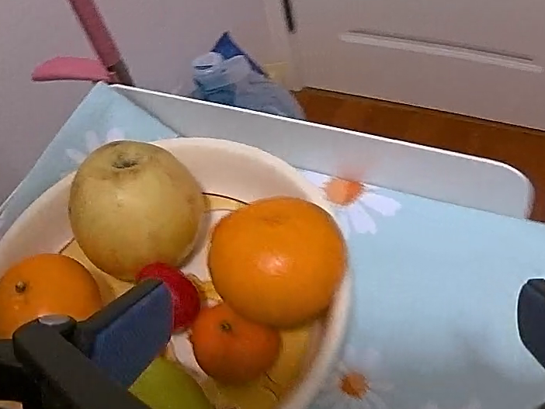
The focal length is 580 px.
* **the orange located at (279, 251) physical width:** 56 mm
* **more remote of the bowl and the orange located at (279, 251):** The bowl
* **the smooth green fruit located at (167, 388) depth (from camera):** 207 mm
